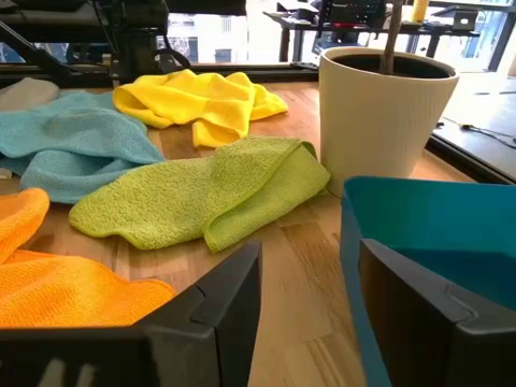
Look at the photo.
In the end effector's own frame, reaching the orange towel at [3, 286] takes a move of eight inches to the left, three inches down and four inches forward.
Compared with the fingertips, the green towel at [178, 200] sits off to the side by four inches to the left.
